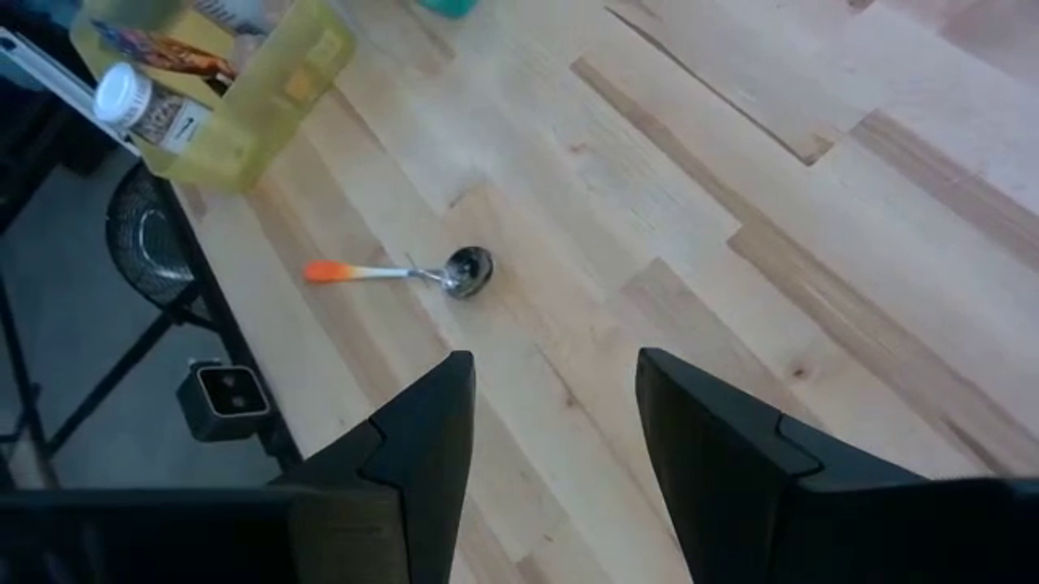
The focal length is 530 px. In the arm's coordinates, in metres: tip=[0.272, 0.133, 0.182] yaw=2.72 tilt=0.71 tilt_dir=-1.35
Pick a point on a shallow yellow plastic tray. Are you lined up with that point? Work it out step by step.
Shallow yellow plastic tray: pixel (297, 64)
Going straight down, the gripper lands at: (703, 385)
Offset right in the picture ~ -0.272 m
Offset up in the picture ~ 0.243 m
Picture right, in the arm's axes = (cos(yaw), sin(yaw)) = (cos(2.72), sin(2.72)) = (-0.912, 0.409)
Picture up, in the arm's axes = (-sin(yaw), cos(yaw)) = (-0.409, -0.912)
Move = offset right * picture right + offset up * picture up = -0.272 * (-0.912, 0.409) + 0.243 * (-0.409, -0.912) = (0.149, -0.333) m
Target = tip + move = (0.272, 0.133) + (0.149, -0.333) = (0.421, -0.200) m
Length of the move = sqrt(0.149**2 + (-0.333)**2) = 0.365 m
Lined up (within 0.02 m)? 0.365 >= 0.02, so no
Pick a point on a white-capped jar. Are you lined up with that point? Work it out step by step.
White-capped jar: pixel (138, 106)
Going straight down, the gripper lands at: (703, 385)
Offset right in the picture ~ -0.342 m
Offset up in the picture ~ 0.191 m
Picture right, in the arm's axes = (cos(yaw), sin(yaw)) = (cos(2.72), sin(2.72)) = (-0.912, 0.409)
Picture up, in the arm's axes = (-sin(yaw), cos(yaw)) = (-0.409, -0.912)
Move = offset right * picture right + offset up * picture up = -0.342 * (-0.912, 0.409) + 0.191 * (-0.409, -0.912) = (0.234, -0.314) m
Target = tip + move = (0.272, 0.133) + (0.234, -0.314) = (0.506, -0.181) m
Length of the move = sqrt(0.234**2 + (-0.314)**2) = 0.392 m
Lined up (within 0.02 m)? 0.392 >= 0.02, so no
